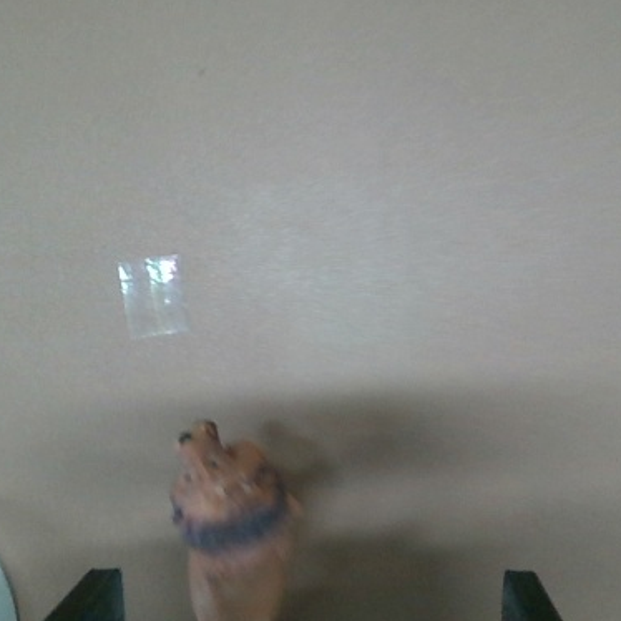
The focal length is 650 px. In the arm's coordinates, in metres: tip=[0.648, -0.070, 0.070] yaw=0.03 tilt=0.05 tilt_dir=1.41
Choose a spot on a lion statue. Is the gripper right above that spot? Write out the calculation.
Lion statue: pixel (231, 586)
Going straight down, the gripper lands at: (327, 497)
Gap right in the image ~ -0.026 m
Gap up in the image ~ -0.012 m
Image right, in the arm's axes = (cos(yaw), sin(yaw)) = (cos(0.03), sin(0.03)) = (1.000, 0.030)
Image up, in the arm's axes = (-sin(yaw), cos(yaw)) = (-0.030, 1.000)
Move = gap right * image right + gap up * image up = -0.026 * (1.000, 0.030) + (-0.012) * (-0.030, 1.000) = (-0.026, -0.013) m
Goal = tip + move = (0.648, -0.070) + (-0.026, -0.013) = (0.622, -0.083) m
Length of the move = sqrt((-0.026)**2 + (-0.013)**2) = 0.029 m
Lined up (within 0.02 m)? 0.029 >= 0.02, so no
